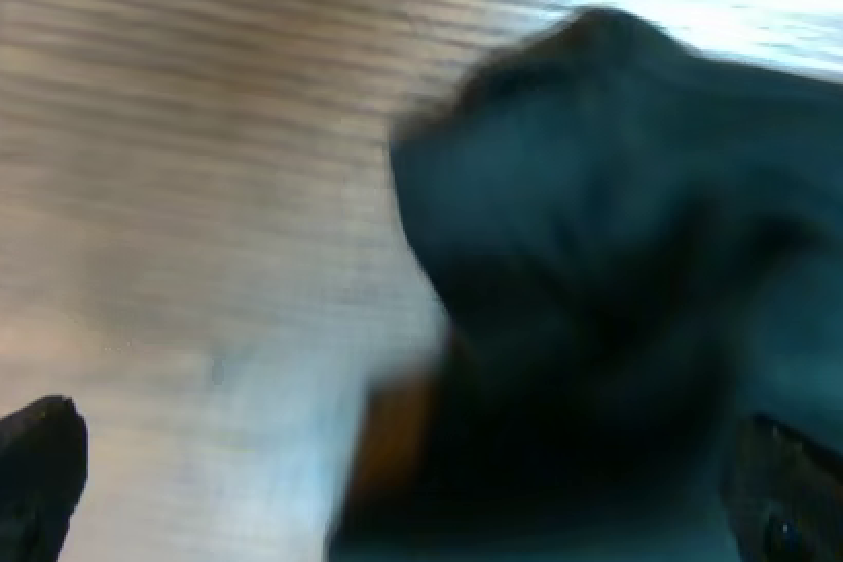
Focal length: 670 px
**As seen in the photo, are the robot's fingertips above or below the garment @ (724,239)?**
below

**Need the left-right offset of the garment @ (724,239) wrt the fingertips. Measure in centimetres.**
right: 6.0 cm

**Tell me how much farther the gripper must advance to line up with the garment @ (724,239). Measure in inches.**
1.5 in

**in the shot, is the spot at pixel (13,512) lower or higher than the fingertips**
lower

